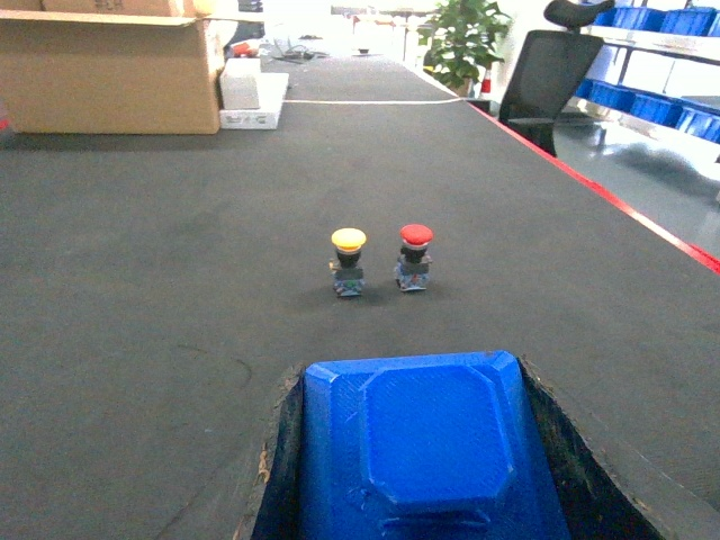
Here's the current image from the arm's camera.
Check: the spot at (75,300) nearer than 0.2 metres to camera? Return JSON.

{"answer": false}

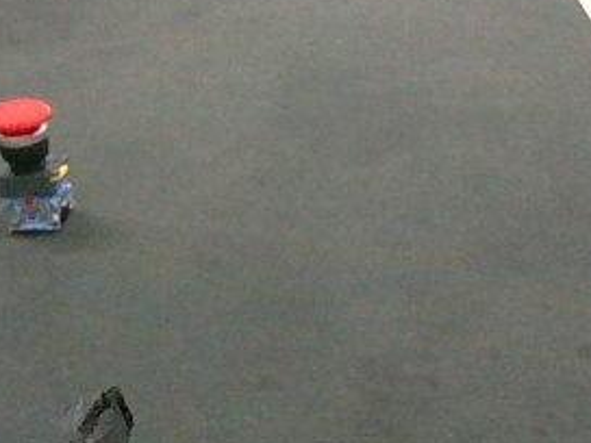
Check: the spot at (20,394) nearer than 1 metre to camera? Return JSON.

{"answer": true}

